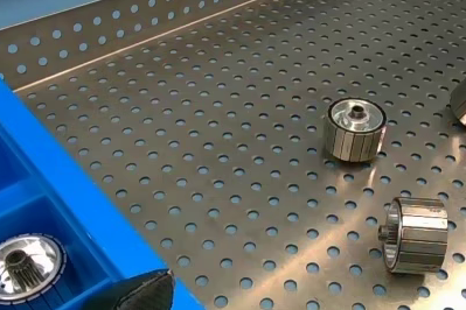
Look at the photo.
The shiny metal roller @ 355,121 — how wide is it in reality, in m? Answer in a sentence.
The real-world width of the shiny metal roller @ 355,121 is close to 0.033 metres.
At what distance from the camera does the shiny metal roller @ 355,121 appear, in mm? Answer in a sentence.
The range from the camera to the shiny metal roller @ 355,121 is 267 millimetres.
